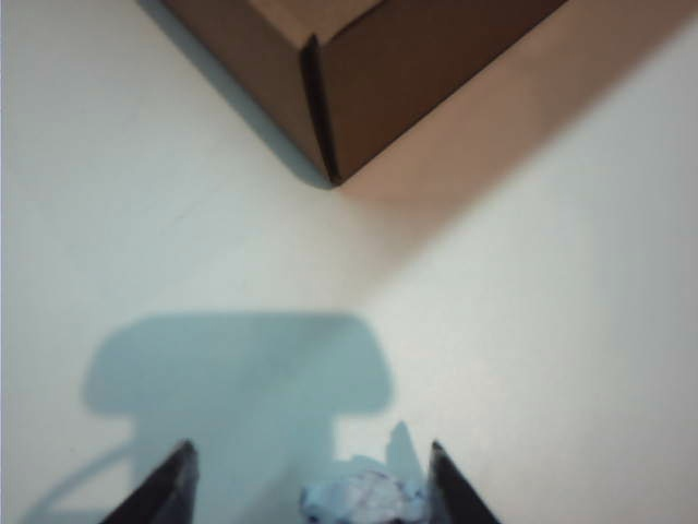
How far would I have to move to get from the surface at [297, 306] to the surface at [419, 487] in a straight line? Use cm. Approximately 5.9 cm
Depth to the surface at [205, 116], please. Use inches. Approximately 6.4 in
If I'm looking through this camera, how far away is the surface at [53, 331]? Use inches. Approximately 5.8 in
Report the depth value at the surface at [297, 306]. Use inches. Approximately 5.7 in
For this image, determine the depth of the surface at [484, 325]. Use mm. Approximately 142 mm
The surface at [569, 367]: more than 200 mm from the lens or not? No
